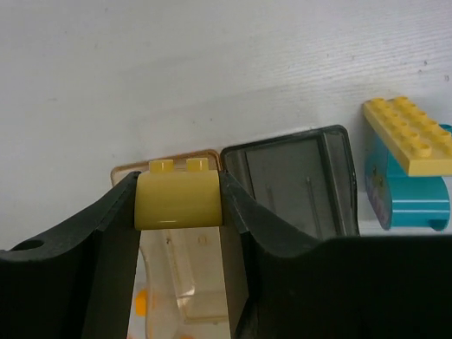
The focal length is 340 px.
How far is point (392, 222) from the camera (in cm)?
20.9
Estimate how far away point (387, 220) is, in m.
0.21
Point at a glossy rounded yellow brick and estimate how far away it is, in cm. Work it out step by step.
Position in the image: (172, 198)
Endpoints: (175, 172), (178, 227)
Size in the image = sqrt((178 - 175)**2 + (227 - 172)**2) = 55 px
True size ~ 2.1 cm
Distance from the camera = focal length * true size / size in the image = 340 * 2.1 / 55 = 13.0 cm
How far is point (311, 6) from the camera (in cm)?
26.8
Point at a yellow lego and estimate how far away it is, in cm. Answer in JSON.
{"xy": [427, 149], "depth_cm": 17.5}
